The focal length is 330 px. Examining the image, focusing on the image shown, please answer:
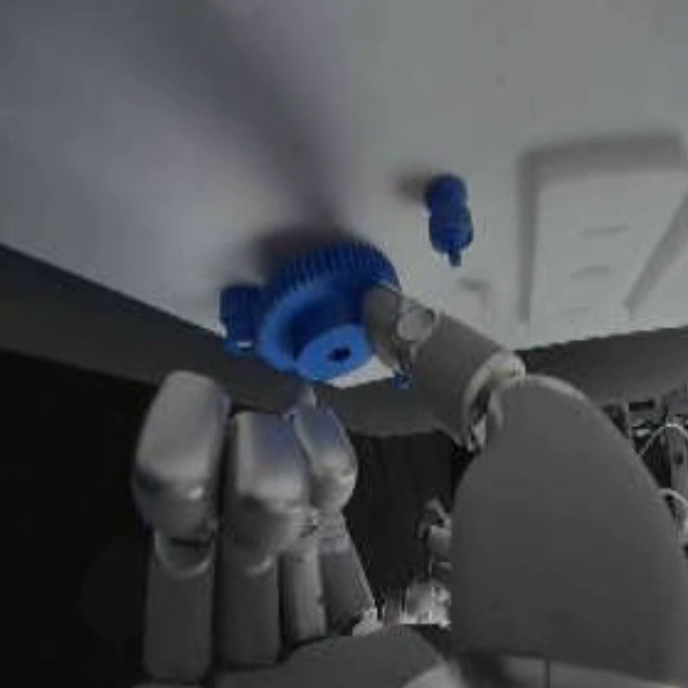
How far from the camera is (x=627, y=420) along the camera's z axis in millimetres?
818

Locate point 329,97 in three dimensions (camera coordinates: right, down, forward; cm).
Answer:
(-0.4, -4.7, 7.4)

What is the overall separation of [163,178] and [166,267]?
0.044m

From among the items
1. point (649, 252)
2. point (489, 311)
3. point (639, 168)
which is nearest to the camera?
point (639, 168)

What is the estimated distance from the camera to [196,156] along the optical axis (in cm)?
8.5

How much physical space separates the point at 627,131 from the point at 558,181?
0.081ft

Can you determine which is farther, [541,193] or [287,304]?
[287,304]

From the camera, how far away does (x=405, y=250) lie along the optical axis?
129 mm

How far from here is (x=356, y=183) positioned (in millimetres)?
100

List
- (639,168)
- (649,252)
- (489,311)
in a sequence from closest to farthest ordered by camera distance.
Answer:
1. (639,168)
2. (649,252)
3. (489,311)

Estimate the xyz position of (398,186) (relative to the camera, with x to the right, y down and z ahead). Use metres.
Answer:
(0.016, -0.040, 0.100)

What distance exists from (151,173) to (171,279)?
0.054 metres

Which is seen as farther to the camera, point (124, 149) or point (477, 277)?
point (477, 277)

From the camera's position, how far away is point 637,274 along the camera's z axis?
120 millimetres

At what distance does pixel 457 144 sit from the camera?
0.278 ft

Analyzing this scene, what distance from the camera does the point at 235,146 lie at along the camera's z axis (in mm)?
85

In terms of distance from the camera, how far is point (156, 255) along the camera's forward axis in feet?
0.390

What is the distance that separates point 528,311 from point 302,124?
0.144 meters

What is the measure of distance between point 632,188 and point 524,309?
3.83 inches

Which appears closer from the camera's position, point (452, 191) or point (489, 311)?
point (452, 191)

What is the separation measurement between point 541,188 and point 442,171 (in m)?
0.030

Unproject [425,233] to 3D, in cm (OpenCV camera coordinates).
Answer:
(2.9, -3.4, 12.0)

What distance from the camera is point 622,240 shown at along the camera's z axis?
0.100m
